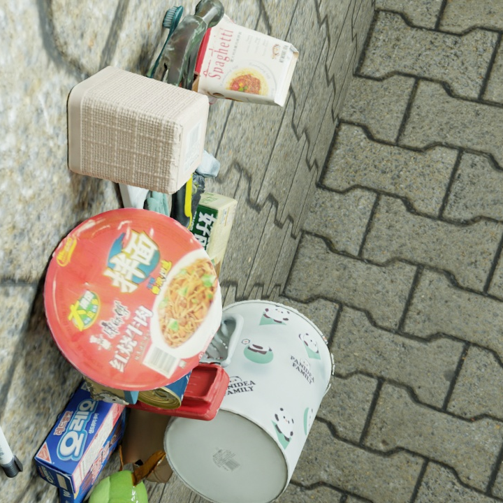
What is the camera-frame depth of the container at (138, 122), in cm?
62.1
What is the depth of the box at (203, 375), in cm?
91.6
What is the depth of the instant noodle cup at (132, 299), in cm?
69.2
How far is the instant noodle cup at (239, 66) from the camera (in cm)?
86.4
